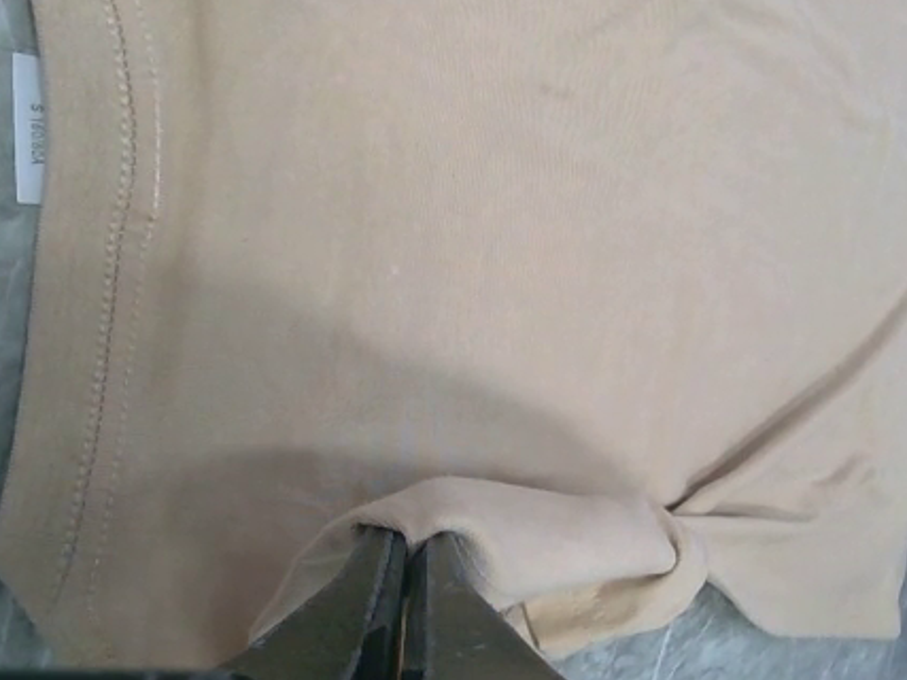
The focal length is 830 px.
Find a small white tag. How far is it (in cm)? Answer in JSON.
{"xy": [30, 115], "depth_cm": 17.4}
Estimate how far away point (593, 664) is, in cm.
35.2
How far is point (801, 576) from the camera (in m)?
0.486
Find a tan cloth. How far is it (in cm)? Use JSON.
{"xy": [587, 211], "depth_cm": 30.5}
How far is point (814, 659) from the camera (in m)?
0.530
